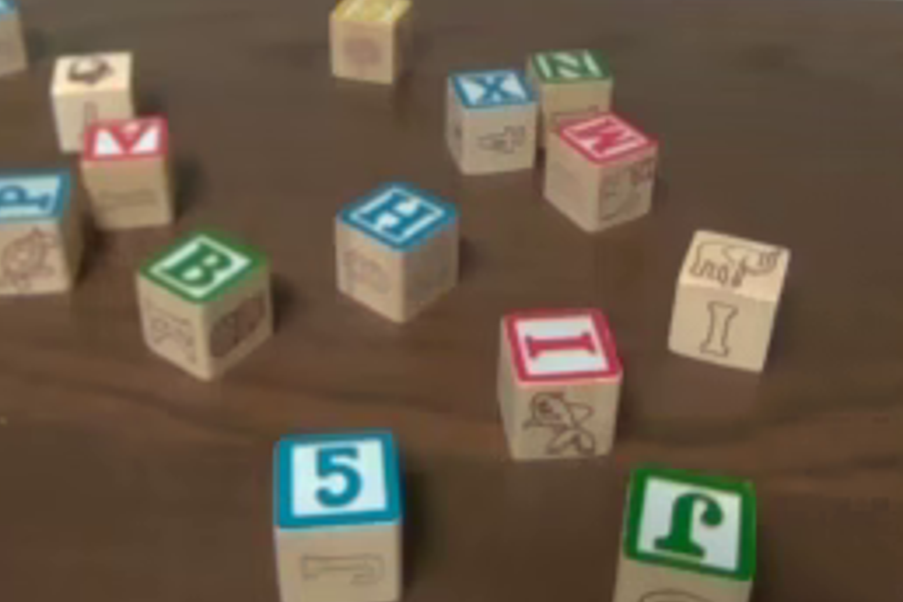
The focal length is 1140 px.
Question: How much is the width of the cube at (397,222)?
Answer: About 0.039 m

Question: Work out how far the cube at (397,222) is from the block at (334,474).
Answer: About 0.109 m

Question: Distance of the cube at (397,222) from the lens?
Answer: About 0.369 m

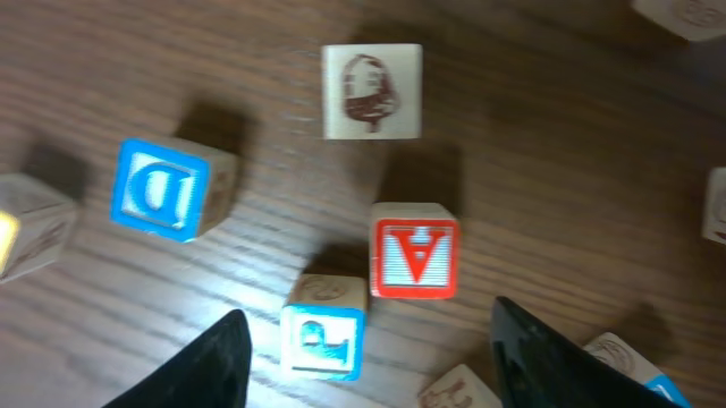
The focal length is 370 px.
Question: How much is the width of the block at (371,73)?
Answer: About 0.031 m

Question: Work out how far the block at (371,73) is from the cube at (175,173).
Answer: About 0.073 m

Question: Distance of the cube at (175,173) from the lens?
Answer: About 0.124 m

